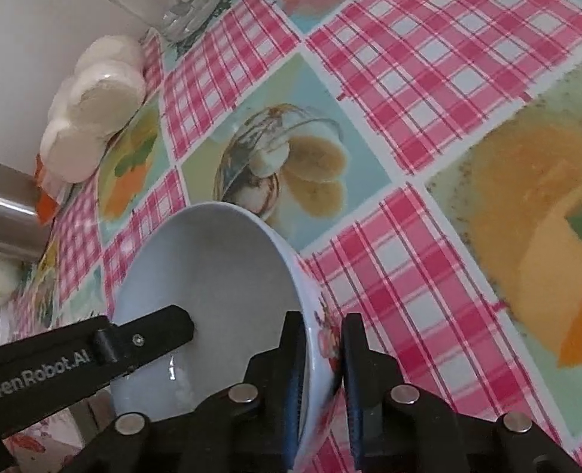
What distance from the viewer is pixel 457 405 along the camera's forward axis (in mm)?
111

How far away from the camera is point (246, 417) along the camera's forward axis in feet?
0.231

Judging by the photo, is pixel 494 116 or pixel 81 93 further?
pixel 81 93

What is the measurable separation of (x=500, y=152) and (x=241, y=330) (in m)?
0.122

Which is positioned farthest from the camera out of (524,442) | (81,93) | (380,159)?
(81,93)

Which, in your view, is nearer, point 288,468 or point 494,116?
point 288,468

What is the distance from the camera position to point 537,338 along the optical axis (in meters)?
0.100

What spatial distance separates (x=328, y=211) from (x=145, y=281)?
8.9 centimetres

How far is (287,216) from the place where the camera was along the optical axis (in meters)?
0.179

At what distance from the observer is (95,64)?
290 millimetres

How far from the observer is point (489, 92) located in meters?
0.129

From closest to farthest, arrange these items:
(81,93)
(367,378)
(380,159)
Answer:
1. (367,378)
2. (380,159)
3. (81,93)

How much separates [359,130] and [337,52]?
0.058 metres

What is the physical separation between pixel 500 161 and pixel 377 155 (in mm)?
54

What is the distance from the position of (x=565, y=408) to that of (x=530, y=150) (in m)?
0.095

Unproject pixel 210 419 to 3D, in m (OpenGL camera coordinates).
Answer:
(-0.017, -0.037, -0.067)

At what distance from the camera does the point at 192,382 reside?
148mm

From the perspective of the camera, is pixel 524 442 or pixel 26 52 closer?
pixel 524 442

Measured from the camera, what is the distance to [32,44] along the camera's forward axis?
1.246ft

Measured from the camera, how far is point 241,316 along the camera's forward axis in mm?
140

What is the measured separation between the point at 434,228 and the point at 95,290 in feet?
0.949

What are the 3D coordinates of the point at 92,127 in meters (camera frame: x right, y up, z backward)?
(-0.203, 0.107, -0.322)

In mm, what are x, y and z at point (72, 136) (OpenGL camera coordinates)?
(-223, 99, -315)
